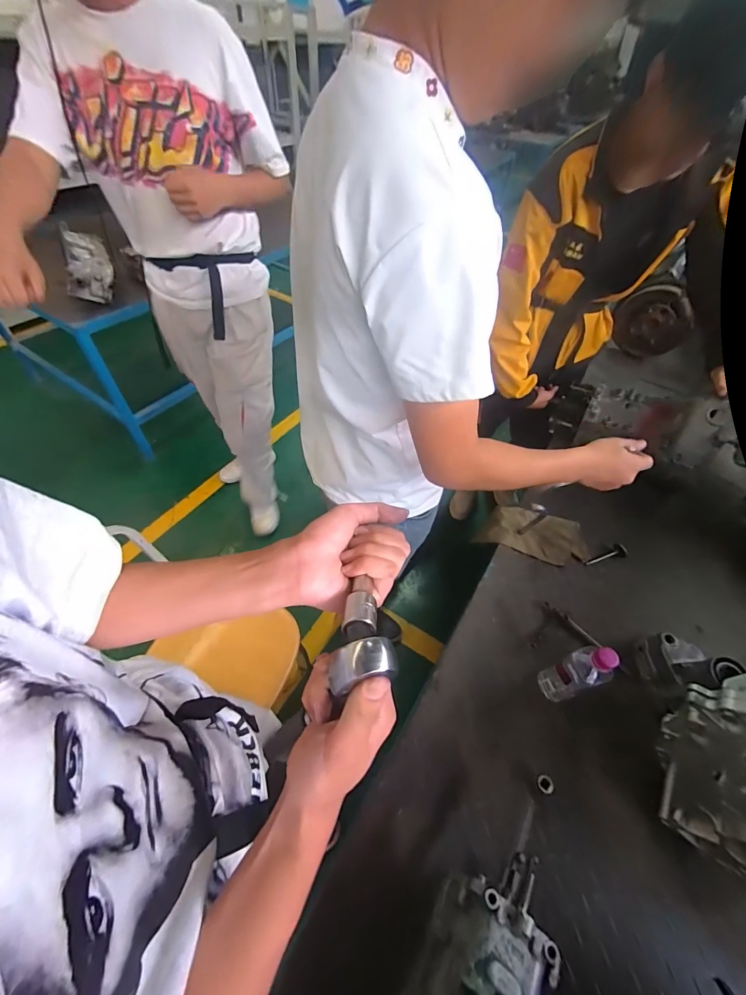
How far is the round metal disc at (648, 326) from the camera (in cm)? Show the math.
Endpoints: (614, 321), (693, 321)
Real span ≈ 29.4 cm
Apparent span = 693 - 614 = 79 px
Focal length ≈ 380 px
Distance from the camera = focal length * real span / apparent span = 380 * 29.4 / 79 = 141.4 cm
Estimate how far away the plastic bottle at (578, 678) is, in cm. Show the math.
Endpoints: (540, 689), (618, 655)
Real span ≈ 14.8 cm
Apparent span = sqrt((618 - 540)^2 + (689 - 655)^2) = 85 px
Distance from the camera = focal length * real span / apparent span = 380 * 14.8 / 85 = 66.2 cm
